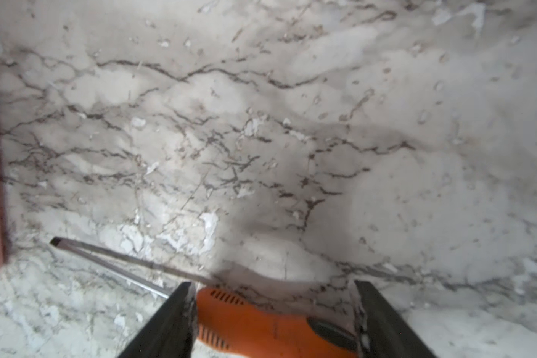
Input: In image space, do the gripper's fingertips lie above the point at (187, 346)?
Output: Yes.
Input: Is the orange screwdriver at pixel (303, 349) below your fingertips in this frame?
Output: Yes.
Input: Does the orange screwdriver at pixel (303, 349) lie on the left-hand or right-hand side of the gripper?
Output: Right.
